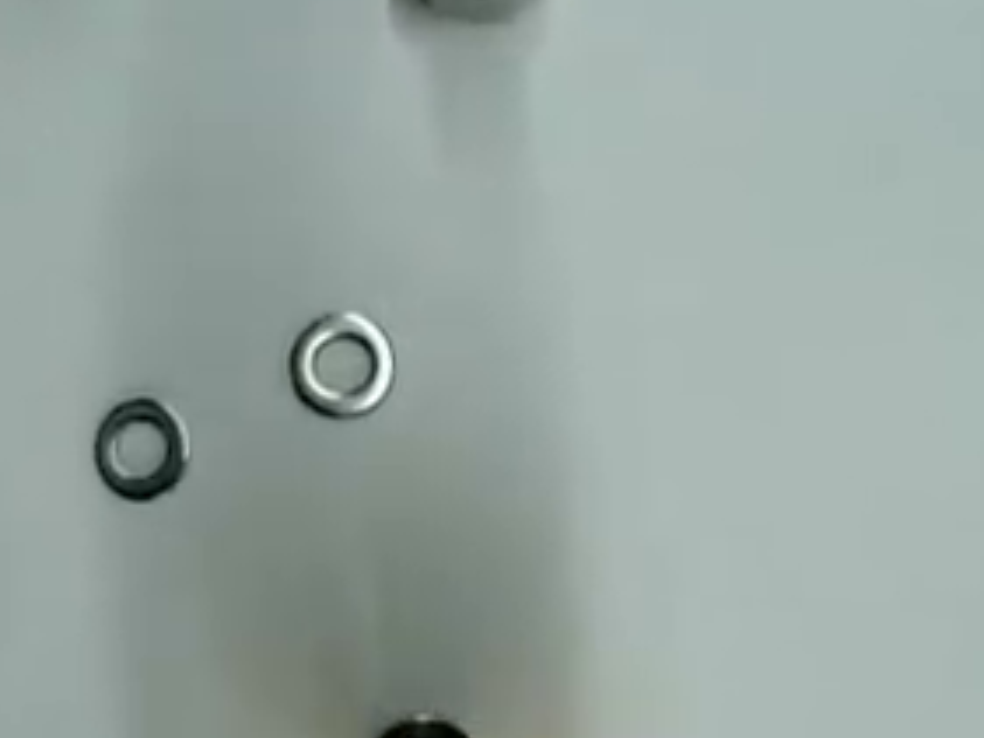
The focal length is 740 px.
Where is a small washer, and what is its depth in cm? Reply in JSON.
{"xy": [337, 330], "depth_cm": 13.7}
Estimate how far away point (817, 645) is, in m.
0.127
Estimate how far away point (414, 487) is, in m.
0.133
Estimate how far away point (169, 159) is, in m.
0.143
